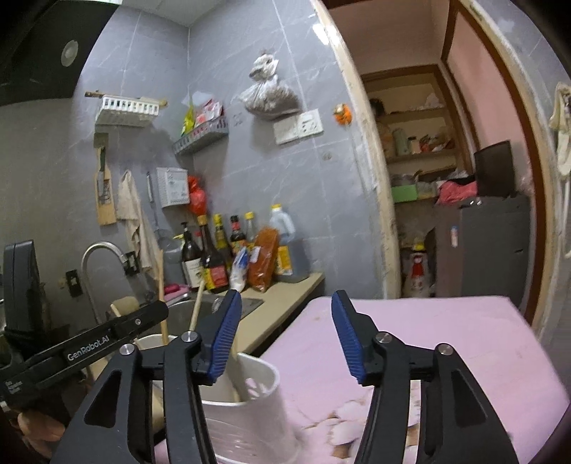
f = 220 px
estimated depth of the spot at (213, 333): 7.9 cm
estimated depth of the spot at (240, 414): 11.0 cm
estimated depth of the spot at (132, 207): 62.8 cm
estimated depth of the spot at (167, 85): 77.8 cm
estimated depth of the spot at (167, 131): 80.5 cm
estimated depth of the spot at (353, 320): 8.8 cm
